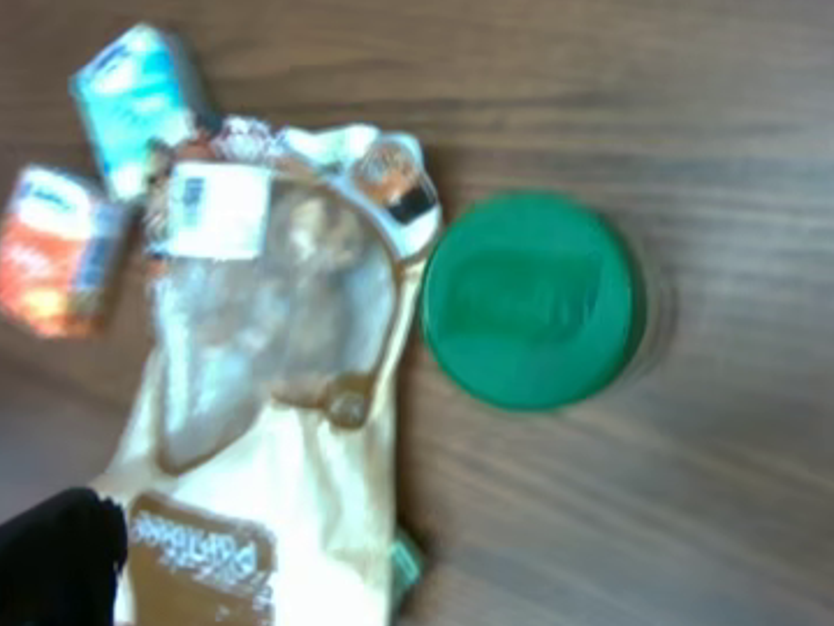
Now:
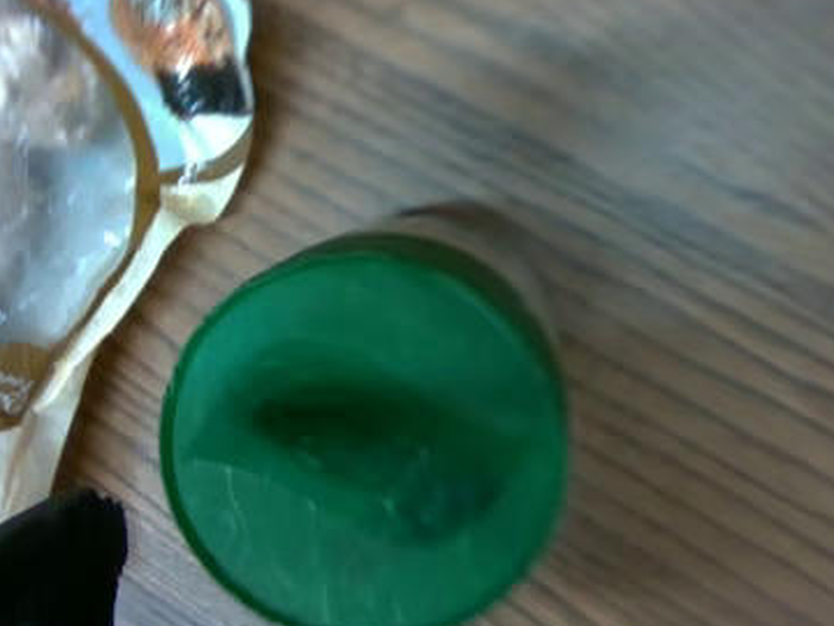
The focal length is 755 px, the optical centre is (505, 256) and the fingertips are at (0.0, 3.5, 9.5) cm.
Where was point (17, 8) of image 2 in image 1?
[309, 196]
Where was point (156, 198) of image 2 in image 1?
[402, 276]
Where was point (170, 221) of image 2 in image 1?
[412, 286]
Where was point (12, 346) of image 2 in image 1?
[349, 375]
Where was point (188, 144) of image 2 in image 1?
[412, 239]
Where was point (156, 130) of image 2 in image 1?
[394, 237]
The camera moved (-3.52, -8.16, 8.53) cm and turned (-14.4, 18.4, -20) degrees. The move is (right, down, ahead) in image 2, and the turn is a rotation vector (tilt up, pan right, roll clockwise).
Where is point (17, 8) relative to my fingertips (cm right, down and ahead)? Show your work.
Same point in image 1: (309, 196)
Lens distortion: small
With the camera's turn undone = (309, 196) rotated by (14.4, -18.4, 20) degrees = (74, -155)
Parallax in y = -155 − 8 = -163 px
Pixels from centre = -155 − 256 = -411 px
Depth = (focal length × move down − pixels from centre × move ahead) ÷ parallax = (755 × (-8.16) − (-411) × 8.53) ÷ (-163) = (-6160.8 − (-3505.83)) ÷ (-163) = -2654.97 ÷ (-163) = 16.3 cm
Right of the camera ≈ -10.7 cm
Down from the camera ≈ -5.4 cm
From the fingertips = (right, down, depth) − fingertips = (-10.7, -5.4, 16.3) − (0.0, 3.5, 9.5) = (-10.7, -8.9, 6.8) cm
Between the fingers? no
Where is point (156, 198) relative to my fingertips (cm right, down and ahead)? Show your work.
Same point in image 1: (402, 276)
Lens distortion: small
With the camera's turn undone = (402, 276) rotated by (14.4, -18.4, 20) degrees = (165, -11)
Parallax in y = -11 − 198 = -209 px
Pixels from centre = -11 − 256 = -267 px
Depth = (focal length × move down − pixels from centre × move ahead) ÷ parallax = (755 × (-8.16) − (-267) × 8.53) ÷ (-209) = (-6160.8 − (-2277.51)) ÷ (-209) = -3883.29 ÷ (-209) = 18.6 cm
Right of the camera = (x − centre x) × depth ÷ focal length = (156 − 505) × 18.6 ÷ 755 = -8.6 cm
Down from the camera = (y − centre y) × depth ÷ focal length = (198 − 256) × 18.6 ÷ 755 = -1.4 cm
From the fingertips = (right, down, depth) − fingertips = (-8.6, -1.4, 18.6) − (0.0, 3.5, 9.5) = (-8.6, -4.9, 9.1) cm
Between the fingers? no
